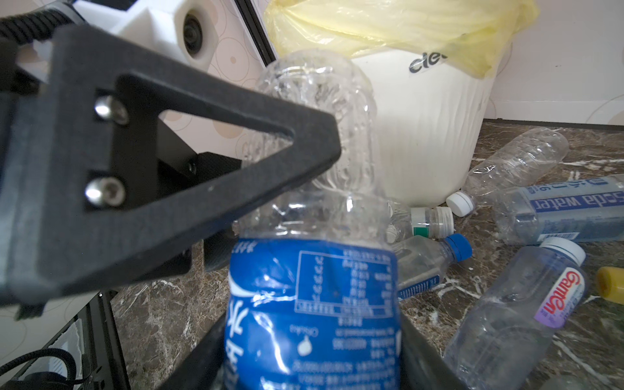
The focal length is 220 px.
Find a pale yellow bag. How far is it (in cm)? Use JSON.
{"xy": [466, 30], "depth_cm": 17.3}
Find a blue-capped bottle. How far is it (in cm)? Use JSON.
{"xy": [313, 328], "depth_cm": 5.6}
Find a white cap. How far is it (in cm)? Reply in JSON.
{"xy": [460, 203], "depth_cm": 31.0}
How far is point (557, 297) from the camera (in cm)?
19.8
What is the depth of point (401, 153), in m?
0.27
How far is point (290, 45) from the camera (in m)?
0.21
